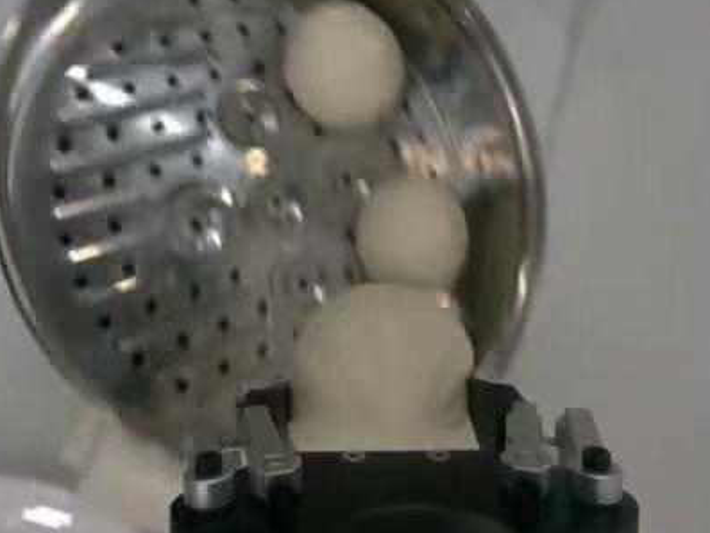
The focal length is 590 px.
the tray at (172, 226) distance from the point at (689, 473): 40.3 cm
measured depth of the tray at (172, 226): 32.2 cm
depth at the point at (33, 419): 41.2 cm
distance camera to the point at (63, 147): 29.7 cm
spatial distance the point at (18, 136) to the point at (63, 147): 2.4 cm
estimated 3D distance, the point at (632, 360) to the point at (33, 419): 47.4 cm
